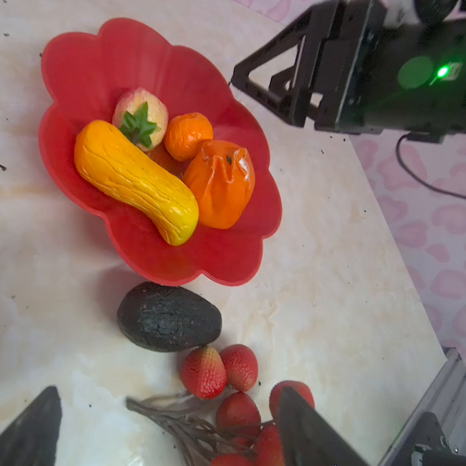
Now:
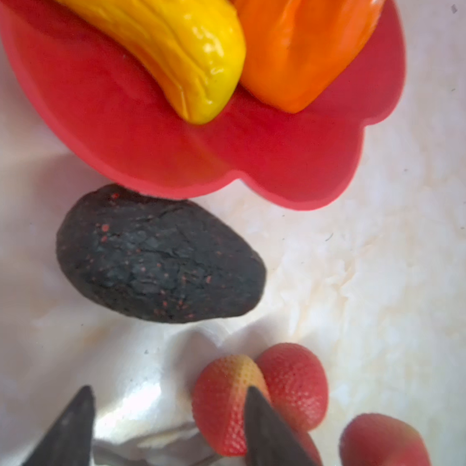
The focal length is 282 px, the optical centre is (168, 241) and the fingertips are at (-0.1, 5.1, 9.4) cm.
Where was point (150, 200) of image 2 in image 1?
[160, 288]
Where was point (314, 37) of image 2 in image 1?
[220, 200]
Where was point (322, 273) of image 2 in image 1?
[255, 307]
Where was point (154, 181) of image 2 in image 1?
[162, 277]
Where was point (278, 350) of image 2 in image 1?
[229, 346]
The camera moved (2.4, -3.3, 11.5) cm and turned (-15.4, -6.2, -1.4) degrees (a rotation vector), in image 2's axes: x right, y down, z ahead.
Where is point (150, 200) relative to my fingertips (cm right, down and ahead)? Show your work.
Match in image 1: (160, 288)
Lens distortion: small
Without the rotation = (160, 288) rotated by (15.4, 6.2, 1.4) degrees = (190, 212)
Disparity in x = 190 - 150 = 40 px
Pixels from centre = 190 - 168 = 22 px
Depth = (focal length * move right - pixels from centre * move ahead) / disparity = (282 * 2.4 - 22 * 11.5) / 40 = (676.8 - 253) / 40 = 423.8 / 40 = 10.6 cm
Right of the camera = (x - centre x) * depth / focal length = (150 - 168) * 10.6 / 282 = -0.7 cm
Down from the camera = (y - centre y) * depth / focal length = (200 - 241) * 10.6 / 282 = -1.5 cm
Offset = (right, down, depth) - fingertips = (-0.7, -1.5, 10.6) - (-0.1, 5.1, 9.4) = (-0.6, -6.6, 1.2) cm
If I closed now, would that point be between the fingertips? no
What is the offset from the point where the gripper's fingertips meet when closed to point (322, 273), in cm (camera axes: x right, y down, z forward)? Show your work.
Match in image 1: (255, 307)
Lens distortion: small, but non-square pixels can throw off triangulation
Estimated depth ≈ 19.4 cm
Right of the camera = (x - centre x) * depth / focal length = (322 - 168) * 19.4 / 282 = 10.6 cm
Down from the camera = (y - centre y) * depth / focal length = (273 - 241) * 19.4 / 282 = 2.2 cm
Offset = (right, down, depth) - fingertips = (10.6, 2.2, 19.4) - (-0.1, 5.1, 9.4) = (10.7, -2.9, 10.0) cm
If I closed now, would that point be between the fingertips? no
